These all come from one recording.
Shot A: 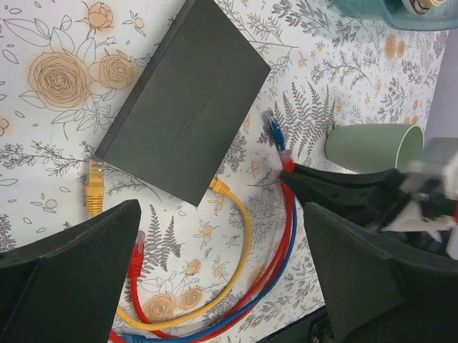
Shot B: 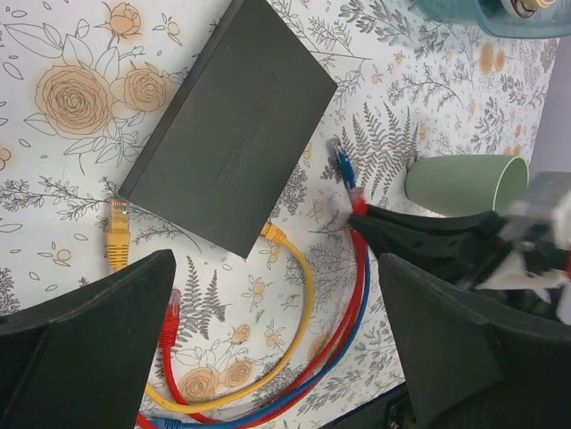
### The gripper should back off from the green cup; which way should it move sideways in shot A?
left

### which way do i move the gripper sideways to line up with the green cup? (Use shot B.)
right

